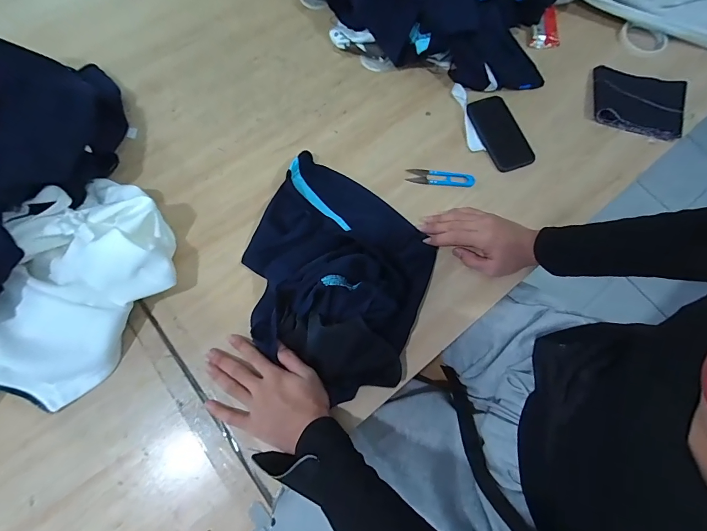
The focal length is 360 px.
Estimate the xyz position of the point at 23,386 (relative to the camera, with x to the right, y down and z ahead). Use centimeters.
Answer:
(-44.6, 16.3, 49.2)

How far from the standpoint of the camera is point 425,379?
68.0cm

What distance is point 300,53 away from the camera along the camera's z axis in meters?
0.720

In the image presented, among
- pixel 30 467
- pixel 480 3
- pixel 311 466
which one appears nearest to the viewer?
pixel 311 466

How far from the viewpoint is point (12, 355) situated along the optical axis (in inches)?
18.46

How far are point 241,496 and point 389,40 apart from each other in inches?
30.83

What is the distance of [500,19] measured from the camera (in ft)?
2.368

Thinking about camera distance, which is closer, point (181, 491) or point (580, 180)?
point (181, 491)

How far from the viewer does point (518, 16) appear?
72.7 centimetres

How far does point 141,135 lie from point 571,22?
0.890 meters

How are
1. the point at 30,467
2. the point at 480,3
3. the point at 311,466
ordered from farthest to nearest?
the point at 480,3 → the point at 30,467 → the point at 311,466

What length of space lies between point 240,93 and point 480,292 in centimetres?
56.8

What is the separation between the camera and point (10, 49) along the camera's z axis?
0.525 meters

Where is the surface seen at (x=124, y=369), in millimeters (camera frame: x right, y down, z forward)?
(-331, 150, 526)

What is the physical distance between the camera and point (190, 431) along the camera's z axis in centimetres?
50.7

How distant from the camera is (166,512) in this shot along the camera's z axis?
0.477 meters

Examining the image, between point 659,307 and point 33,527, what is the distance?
0.917 m

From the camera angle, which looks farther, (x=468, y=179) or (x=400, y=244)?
(x=468, y=179)

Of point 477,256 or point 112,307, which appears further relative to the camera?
point 477,256

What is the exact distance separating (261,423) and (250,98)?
0.566 m

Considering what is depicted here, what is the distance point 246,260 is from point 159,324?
0.521 feet

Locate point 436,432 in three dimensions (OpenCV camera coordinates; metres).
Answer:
(0.123, 0.247, 0.539)

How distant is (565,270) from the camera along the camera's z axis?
561 mm
